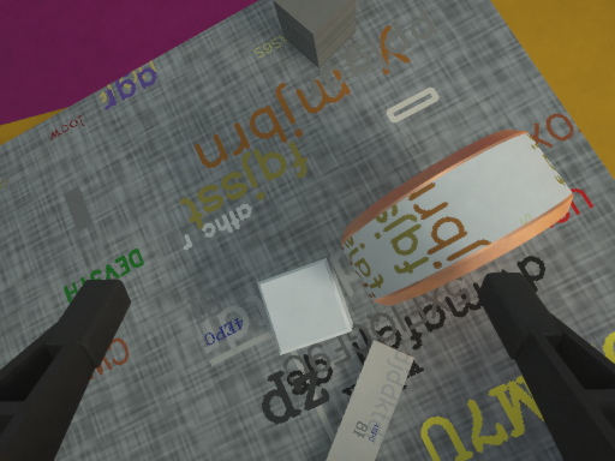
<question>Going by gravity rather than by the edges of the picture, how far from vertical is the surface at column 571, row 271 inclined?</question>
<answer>90°</answer>
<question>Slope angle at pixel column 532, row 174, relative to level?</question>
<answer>30°</answer>
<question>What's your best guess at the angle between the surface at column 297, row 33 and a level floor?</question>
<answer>90°</answer>
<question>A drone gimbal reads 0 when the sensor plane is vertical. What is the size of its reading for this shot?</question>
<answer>79°</answer>
